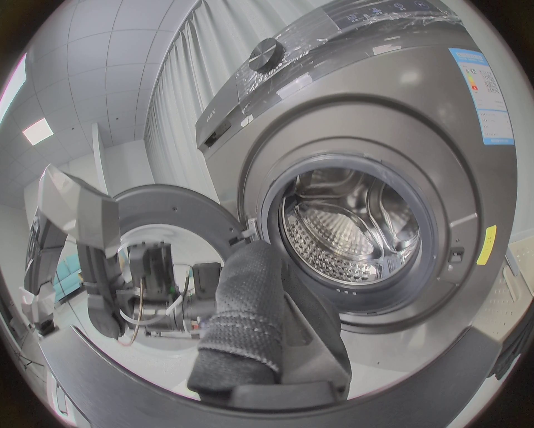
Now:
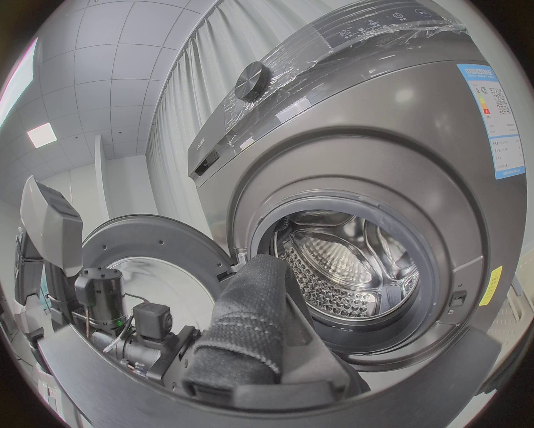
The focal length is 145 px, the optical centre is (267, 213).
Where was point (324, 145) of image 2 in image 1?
[333, 110]
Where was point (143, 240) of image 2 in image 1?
[157, 207]
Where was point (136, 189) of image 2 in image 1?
[136, 174]
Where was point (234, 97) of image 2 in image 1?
[248, 69]
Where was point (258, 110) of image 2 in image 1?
[272, 80]
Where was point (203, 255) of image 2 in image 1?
[216, 220]
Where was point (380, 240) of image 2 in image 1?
[382, 213]
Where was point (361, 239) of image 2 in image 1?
[364, 211]
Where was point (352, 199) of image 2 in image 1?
[357, 156]
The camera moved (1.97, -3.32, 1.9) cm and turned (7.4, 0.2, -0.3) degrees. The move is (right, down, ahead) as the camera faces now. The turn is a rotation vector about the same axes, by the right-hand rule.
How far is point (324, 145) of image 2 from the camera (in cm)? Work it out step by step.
In image 1: (333, 110)
Lens distortion: too large to triangulate
Depth by eye ≈ 14.5 cm
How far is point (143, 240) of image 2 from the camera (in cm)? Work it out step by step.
In image 1: (157, 207)
Lens distortion: too large to triangulate
Depth by eye ≈ 22.9 cm
